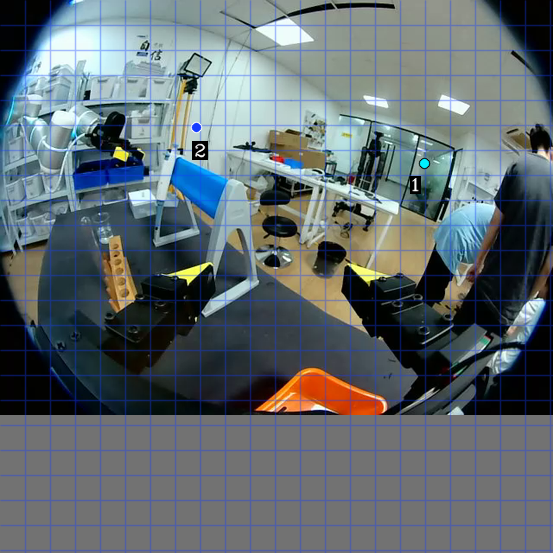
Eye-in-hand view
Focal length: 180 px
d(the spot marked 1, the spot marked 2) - 5.65 metres.
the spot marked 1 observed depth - 3.98 metres.
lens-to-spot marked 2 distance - 2.26 metres.
